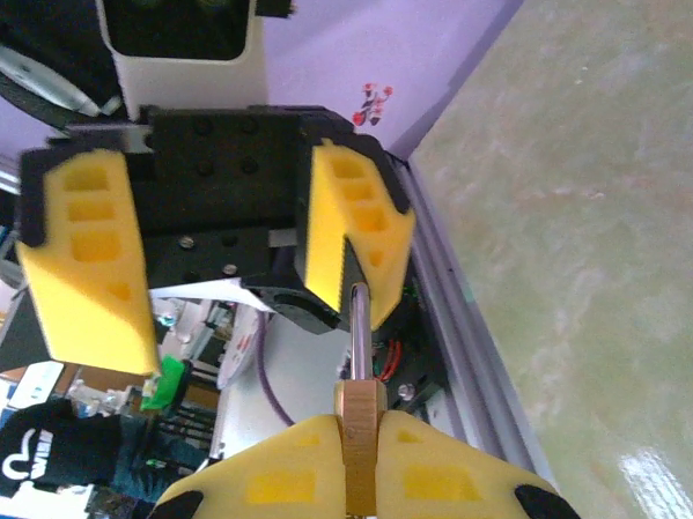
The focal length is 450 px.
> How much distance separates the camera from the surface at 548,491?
2.4 in.
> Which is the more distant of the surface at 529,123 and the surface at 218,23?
The surface at 529,123.
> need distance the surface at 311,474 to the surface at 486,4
25.2 in.
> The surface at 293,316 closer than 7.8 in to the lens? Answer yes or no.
No.
